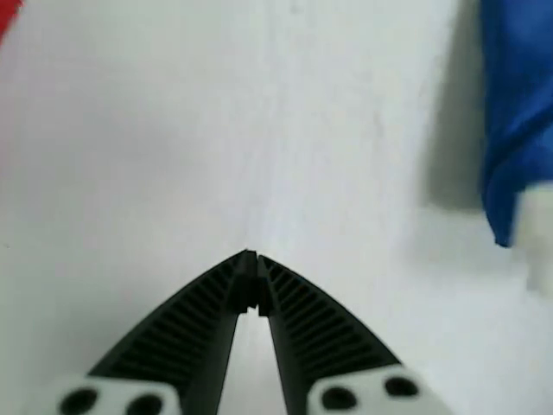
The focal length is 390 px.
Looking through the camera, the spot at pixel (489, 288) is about 8.2 inches away.
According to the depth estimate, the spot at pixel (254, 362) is 8.8 inches from the camera.
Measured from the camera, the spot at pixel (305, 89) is 8.6 inches away.
